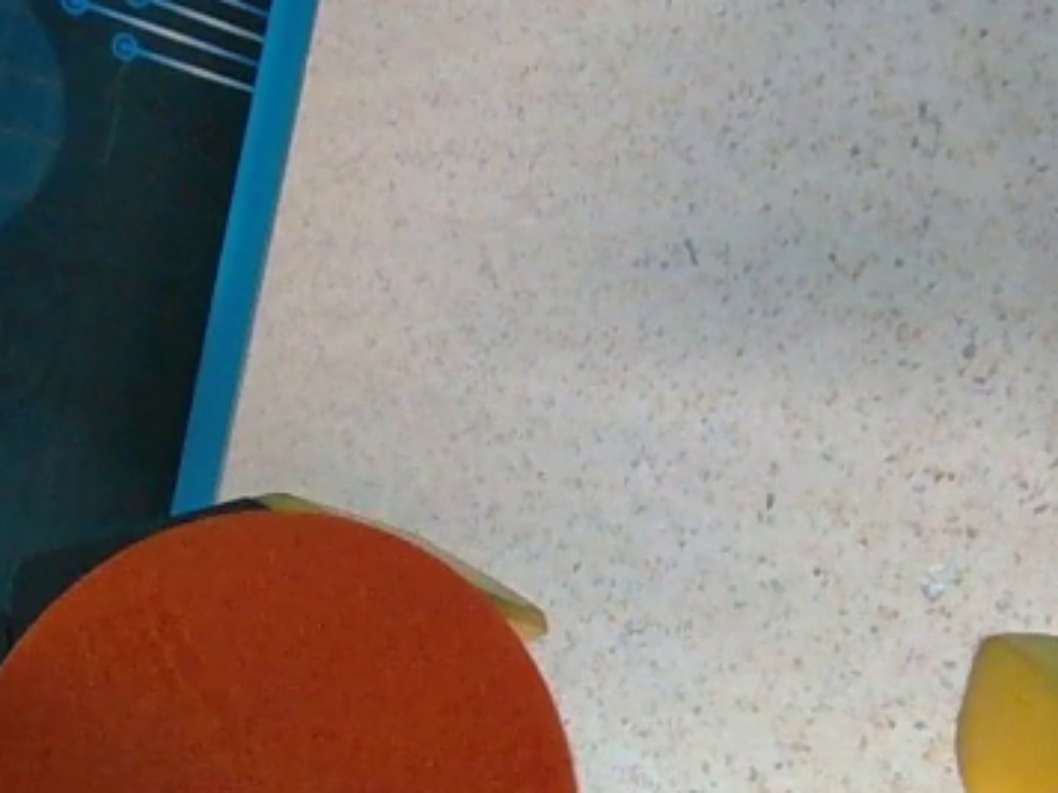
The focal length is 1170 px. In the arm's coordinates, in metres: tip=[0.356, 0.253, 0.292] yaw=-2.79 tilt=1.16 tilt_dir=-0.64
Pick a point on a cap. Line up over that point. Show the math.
Cap: at (257, 746)
Where the gripper would land: (440, 699)
Error right in the picture ~ -0.010 m
Error up in the picture ~ -0.004 m
Picture right, in the arm's axes = (cos(yaw), sin(yaw)) = (cos(-2.79), sin(-2.79)) = (-0.939, -0.344)
Picture up, in the arm's axes = (-sin(yaw), cos(yaw)) = (0.344, -0.939)
Move = error right * picture right + error up * picture up = -0.010 * (-0.939, -0.344) + (-0.004) * (0.344, -0.939) = (0.008, 0.007) m
Goal = tip + move = (0.356, 0.253) + (0.008, 0.007) = (0.364, 0.260) m
Length of the move = sqrt(0.008**2 + 0.007**2) = 0.011 m
Lined up before moving (within 0.02 m)? 0.011 < 0.02, so yes
